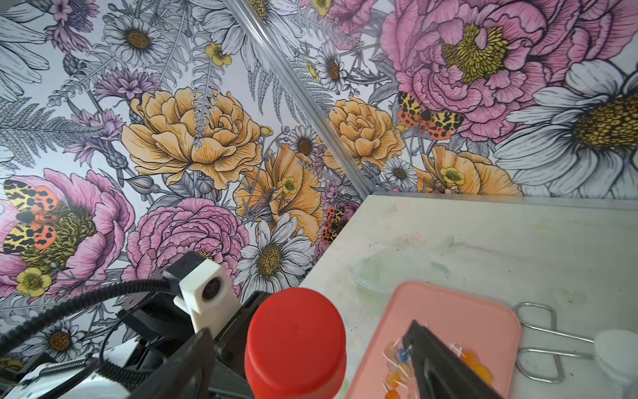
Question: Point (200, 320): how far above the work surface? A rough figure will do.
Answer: 37 centimetres

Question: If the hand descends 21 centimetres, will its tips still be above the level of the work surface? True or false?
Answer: true

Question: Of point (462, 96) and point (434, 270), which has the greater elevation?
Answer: point (462, 96)

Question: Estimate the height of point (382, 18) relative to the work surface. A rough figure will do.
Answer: 44 centimetres

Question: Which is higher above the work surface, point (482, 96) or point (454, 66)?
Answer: point (454, 66)

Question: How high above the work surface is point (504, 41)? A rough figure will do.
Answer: 30 centimetres

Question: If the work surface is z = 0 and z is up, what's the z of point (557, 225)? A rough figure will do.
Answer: 0 centimetres

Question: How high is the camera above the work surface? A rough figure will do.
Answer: 45 centimetres

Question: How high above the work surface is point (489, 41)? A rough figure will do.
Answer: 31 centimetres

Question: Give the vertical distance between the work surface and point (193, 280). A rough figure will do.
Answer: 40 centimetres

